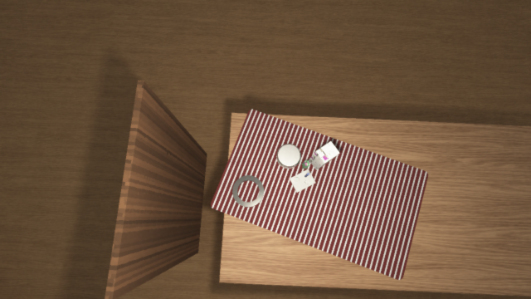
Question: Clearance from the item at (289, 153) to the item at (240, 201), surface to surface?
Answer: roughly 9.1cm

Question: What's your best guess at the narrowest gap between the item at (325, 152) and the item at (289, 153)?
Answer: roughly 3.2cm

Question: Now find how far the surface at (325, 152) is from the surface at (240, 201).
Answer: roughly 33.1cm

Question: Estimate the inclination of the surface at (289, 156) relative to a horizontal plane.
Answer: roughly 0°

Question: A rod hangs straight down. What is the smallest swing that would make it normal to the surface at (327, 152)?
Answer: roughly 0°

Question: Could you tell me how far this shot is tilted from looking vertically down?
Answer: roughly 13°

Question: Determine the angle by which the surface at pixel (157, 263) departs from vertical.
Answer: roughly 0°

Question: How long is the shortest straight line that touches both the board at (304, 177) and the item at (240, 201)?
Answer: roughly 9.7cm

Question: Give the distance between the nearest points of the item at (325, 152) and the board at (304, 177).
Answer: roughly 2.3cm

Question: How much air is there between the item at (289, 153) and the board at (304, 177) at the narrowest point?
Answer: roughly 2.8cm

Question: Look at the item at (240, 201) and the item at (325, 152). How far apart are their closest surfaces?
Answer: roughly 19.0cm

